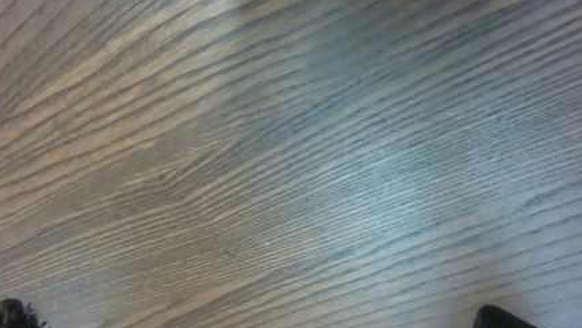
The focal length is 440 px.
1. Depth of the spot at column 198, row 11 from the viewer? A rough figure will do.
About 0.19 m
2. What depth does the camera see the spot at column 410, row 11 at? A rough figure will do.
About 0.18 m
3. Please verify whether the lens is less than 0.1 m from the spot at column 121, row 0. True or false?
False
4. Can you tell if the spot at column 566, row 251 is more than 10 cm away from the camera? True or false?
True
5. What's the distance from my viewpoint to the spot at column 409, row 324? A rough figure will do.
About 0.29 m
